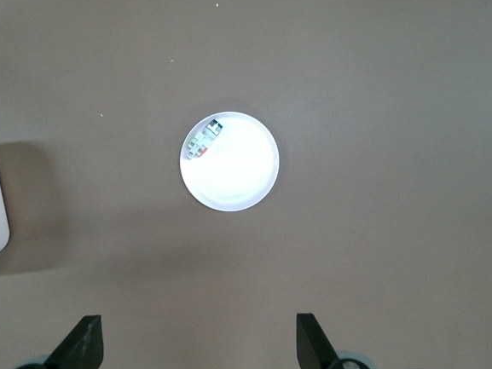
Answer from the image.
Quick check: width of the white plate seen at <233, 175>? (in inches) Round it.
7 in
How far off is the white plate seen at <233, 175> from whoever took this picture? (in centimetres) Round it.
63 cm
